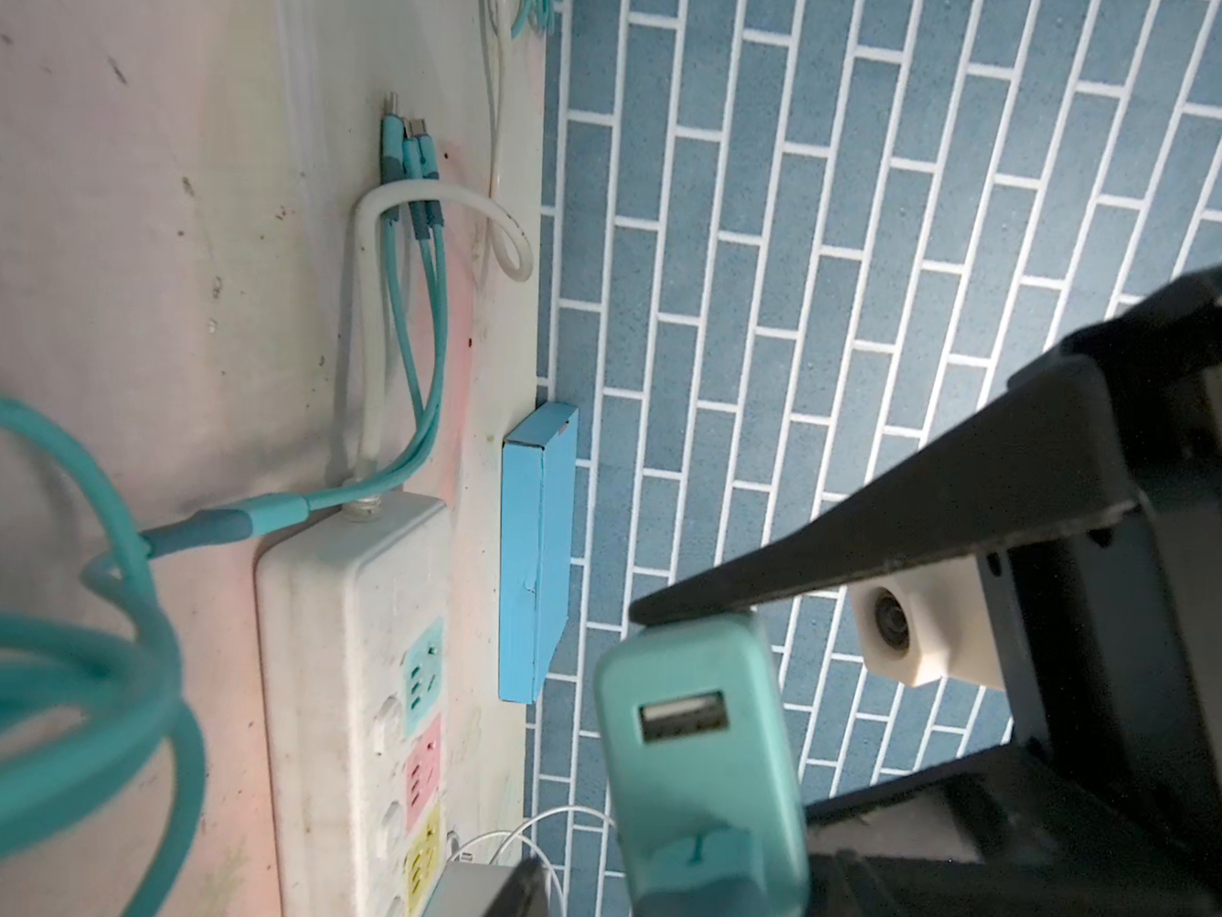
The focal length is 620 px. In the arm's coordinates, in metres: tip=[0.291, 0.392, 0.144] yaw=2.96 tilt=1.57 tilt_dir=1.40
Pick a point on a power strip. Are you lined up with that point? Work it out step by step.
Power strip: pixel (352, 584)
Spot straight below the gripper: (679, 878)
Error right in the image ≈ -0.015 m
Error up in the image ≈ -0.090 m, ignoring height (the point only appears above the landing spot because of the viewpoint)
Image right, in the arm's axes = (cos(yaw), sin(yaw)) = (cos(2.96), sin(2.96)) = (-0.984, 0.181)
Image up, in the arm's axes = (-sin(yaw), cos(yaw)) = (-0.181, -0.984)
Move = error right · image right + error up · image up = -0.015 · (-0.984, 0.181) + (-0.090) · (-0.181, -0.984) = (0.031, 0.086) m
Goal = tip + move = (0.291, 0.392) + (0.031, 0.086) = (0.322, 0.478) m
Distance to move = √(0.031² + 0.086²) = 0.091 m
Lined up (within 0.02 m)? 0.091 ≥ 0.02, so no
